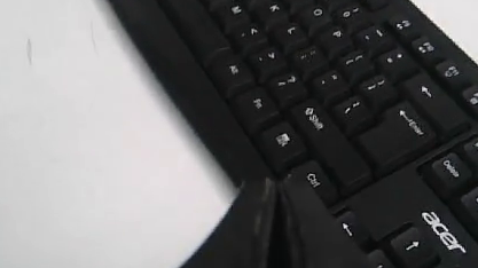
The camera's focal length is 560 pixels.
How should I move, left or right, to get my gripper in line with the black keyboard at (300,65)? right
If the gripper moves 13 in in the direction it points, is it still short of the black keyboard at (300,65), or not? no
